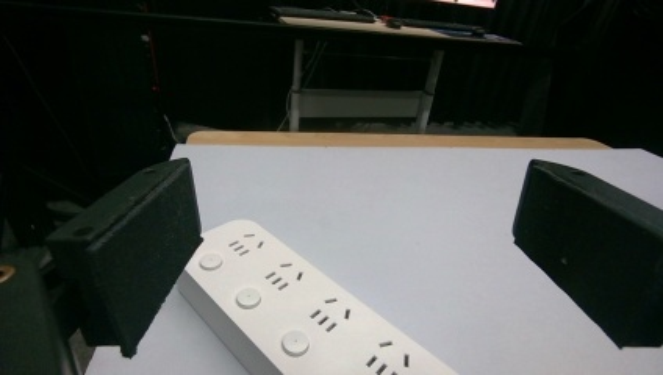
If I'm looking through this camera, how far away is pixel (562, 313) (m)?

0.268 m

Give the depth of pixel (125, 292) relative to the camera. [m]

0.066 m

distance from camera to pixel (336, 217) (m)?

0.351 m

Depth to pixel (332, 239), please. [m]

0.320 m

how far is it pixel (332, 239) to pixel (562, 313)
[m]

0.197 m

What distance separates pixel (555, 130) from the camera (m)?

1.478 m

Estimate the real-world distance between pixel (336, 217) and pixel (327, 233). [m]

0.029 m

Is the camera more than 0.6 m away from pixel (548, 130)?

yes

